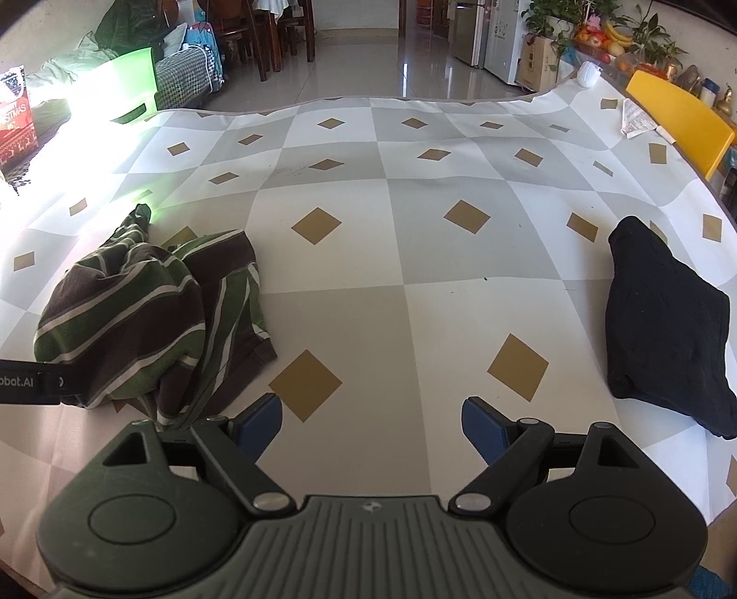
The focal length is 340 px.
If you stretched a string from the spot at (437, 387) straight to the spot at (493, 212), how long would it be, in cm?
around 23.4 cm
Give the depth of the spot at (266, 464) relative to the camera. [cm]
around 21.7 cm
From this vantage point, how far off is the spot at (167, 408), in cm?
around 20.8 cm
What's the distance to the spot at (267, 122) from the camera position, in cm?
around 66.7 cm
